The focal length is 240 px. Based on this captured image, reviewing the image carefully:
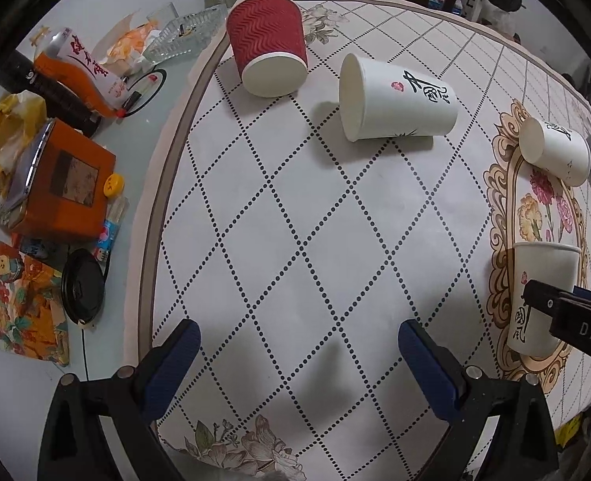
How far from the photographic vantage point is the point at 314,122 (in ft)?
0.670

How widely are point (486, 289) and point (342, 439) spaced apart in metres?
0.177

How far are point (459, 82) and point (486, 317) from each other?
0.865 ft

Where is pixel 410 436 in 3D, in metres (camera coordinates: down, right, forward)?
(0.170, 0.101, 0.140)

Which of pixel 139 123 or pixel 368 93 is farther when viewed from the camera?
pixel 139 123

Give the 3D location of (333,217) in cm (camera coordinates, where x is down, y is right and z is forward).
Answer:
(-1.8, 2.9, 18.6)

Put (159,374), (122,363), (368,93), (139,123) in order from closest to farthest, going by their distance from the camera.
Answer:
(159,374) < (368,93) < (122,363) < (139,123)

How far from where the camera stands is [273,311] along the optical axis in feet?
0.587

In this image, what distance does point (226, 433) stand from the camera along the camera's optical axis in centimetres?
16.3

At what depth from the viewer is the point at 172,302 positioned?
0.630ft

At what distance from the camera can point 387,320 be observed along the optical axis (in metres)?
0.165

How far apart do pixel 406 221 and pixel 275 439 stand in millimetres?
216

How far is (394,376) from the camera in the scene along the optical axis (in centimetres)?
15.6

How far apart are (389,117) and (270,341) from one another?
0.189 m

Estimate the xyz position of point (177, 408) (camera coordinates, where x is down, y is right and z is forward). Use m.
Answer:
(0.162, -0.116, 0.173)

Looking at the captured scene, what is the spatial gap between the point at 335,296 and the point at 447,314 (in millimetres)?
95

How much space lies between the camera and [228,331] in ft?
0.593

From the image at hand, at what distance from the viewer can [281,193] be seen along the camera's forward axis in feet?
0.640

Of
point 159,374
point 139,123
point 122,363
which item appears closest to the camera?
point 159,374

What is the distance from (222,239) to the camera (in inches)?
7.68

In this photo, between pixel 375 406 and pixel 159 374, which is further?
pixel 375 406

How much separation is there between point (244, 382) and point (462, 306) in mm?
190

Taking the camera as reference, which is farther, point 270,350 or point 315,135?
point 315,135
